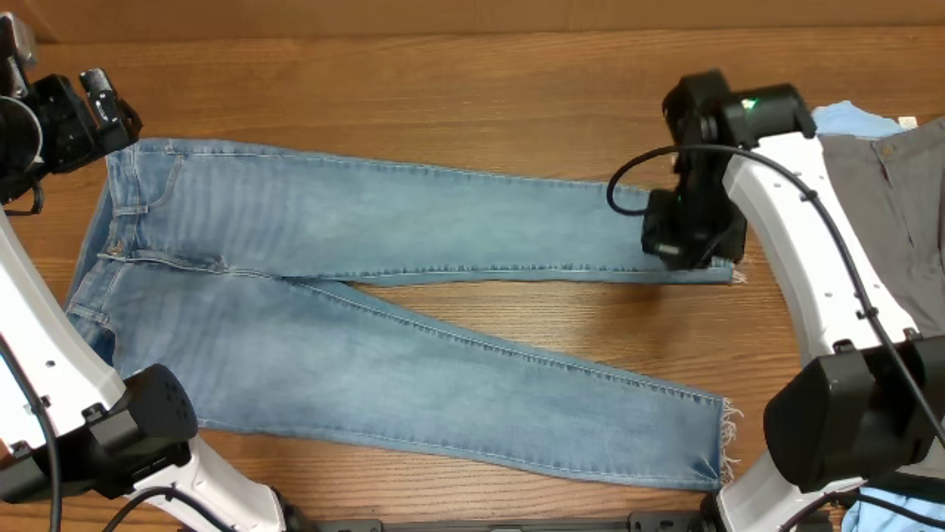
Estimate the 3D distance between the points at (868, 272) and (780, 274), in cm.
6.0
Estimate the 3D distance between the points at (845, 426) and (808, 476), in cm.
5.0
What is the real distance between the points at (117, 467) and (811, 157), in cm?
56.2
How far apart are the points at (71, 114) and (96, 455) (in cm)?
26.7
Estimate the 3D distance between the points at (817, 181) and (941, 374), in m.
0.158
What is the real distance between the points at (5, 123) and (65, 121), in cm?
6.1
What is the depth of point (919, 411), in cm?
44.3
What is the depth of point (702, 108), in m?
0.569
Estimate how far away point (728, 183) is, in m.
0.549
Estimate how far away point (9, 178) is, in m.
0.544
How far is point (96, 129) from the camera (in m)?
0.545
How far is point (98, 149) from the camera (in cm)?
54.5
